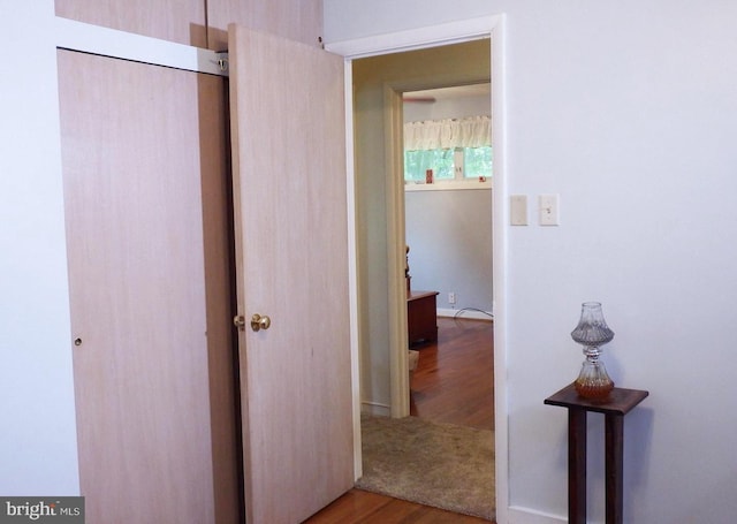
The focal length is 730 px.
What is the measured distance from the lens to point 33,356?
2.03 meters

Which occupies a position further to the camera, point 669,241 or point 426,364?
point 426,364

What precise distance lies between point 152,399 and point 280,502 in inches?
26.1

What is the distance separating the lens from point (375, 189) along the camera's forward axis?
4133mm

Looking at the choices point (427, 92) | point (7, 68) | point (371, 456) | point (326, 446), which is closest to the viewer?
point (7, 68)

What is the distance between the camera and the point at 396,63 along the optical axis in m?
4.03

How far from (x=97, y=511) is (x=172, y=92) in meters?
1.35

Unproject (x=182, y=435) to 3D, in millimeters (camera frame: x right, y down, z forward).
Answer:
(-638, 596, 2502)

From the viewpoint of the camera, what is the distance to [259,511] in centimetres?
260

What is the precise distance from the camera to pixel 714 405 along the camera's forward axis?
2342 millimetres

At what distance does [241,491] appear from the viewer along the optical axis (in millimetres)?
2758

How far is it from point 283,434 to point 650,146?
1.63 m

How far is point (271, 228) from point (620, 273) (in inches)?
48.1

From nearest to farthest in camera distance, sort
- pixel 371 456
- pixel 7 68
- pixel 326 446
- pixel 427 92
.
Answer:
1. pixel 7 68
2. pixel 326 446
3. pixel 371 456
4. pixel 427 92

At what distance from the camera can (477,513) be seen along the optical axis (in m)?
2.89

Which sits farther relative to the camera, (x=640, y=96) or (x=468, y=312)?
(x=468, y=312)

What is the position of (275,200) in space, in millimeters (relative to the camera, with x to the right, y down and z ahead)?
(-334, -220, 2625)

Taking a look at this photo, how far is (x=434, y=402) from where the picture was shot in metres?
4.46

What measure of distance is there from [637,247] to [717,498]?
0.85 meters

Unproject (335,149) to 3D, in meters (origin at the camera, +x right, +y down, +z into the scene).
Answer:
(-0.13, -0.46, 2.97)

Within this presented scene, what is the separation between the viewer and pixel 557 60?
2.54 metres

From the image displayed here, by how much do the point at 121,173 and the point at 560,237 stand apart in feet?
4.91

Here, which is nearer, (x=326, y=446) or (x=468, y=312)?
(x=326, y=446)
